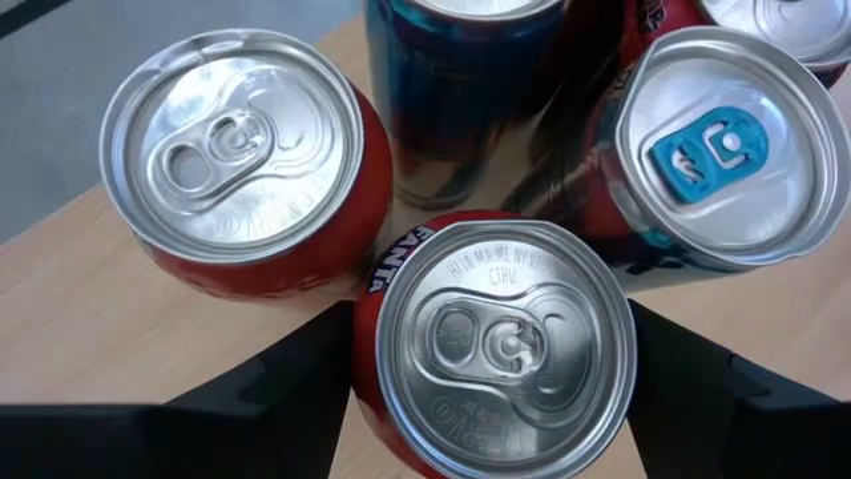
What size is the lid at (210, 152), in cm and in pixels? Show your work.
True size ≈ 5.2 cm
Opposite edges: (107, 187), (357, 104)
Size in the image = √((357 - 107)² + (187 - 104)²) = 263 px
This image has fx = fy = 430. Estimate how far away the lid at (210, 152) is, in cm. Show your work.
Depth = focal length × true size / size in the image = 430 × 5.2 / 263 = 8.5 cm
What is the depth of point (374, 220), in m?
0.099
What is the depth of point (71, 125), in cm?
123.7
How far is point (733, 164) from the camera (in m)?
0.084
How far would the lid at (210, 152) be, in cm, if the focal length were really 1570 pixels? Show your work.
Depth = focal length × true size / size in the image = 1570 × 5.2 / 263 = 31.0 cm
